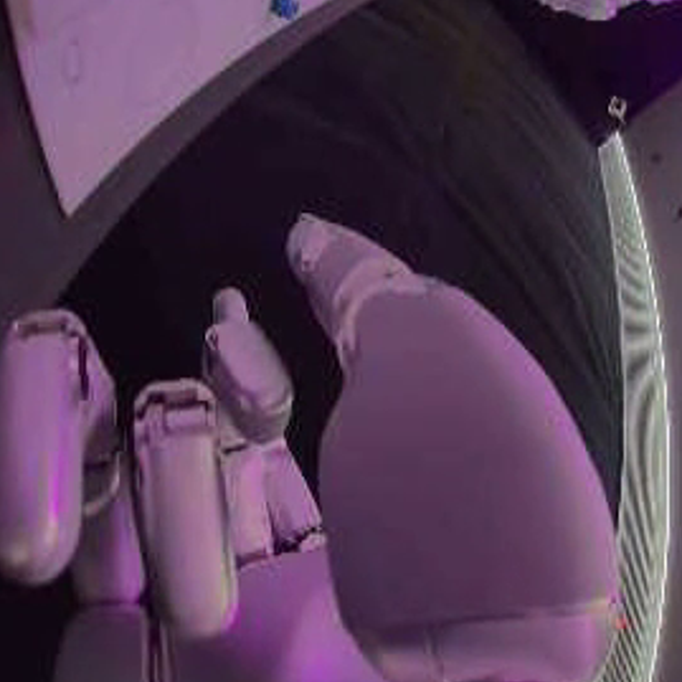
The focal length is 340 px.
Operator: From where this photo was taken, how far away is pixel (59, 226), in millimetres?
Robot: ~177 millimetres
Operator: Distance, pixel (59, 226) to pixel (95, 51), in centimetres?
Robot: ~10.3 centimetres
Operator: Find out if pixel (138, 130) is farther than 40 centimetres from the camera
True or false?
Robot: false
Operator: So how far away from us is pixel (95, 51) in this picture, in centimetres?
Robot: ~11.9 centimetres
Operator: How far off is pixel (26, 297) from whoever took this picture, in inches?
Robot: ~6.8 inches
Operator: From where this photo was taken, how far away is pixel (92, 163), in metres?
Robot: ~0.169 metres
